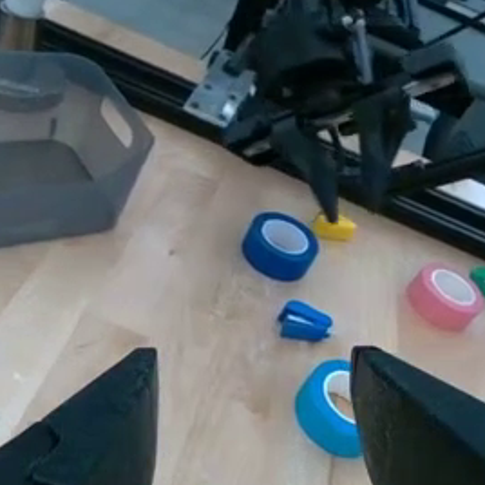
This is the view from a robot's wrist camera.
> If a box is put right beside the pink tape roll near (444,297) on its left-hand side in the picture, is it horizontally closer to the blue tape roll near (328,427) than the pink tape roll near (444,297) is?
yes
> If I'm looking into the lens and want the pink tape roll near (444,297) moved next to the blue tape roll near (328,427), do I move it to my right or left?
right
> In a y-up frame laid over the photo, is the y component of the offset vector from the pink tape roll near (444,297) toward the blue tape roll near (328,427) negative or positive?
negative
